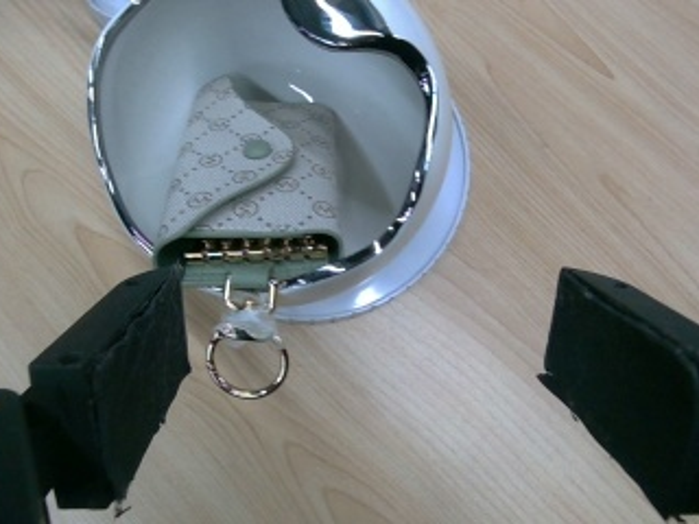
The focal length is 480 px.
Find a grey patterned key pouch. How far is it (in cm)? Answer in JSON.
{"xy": [250, 223], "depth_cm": 16.0}
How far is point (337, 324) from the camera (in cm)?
24.1
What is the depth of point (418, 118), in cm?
15.7
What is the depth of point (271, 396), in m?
0.233
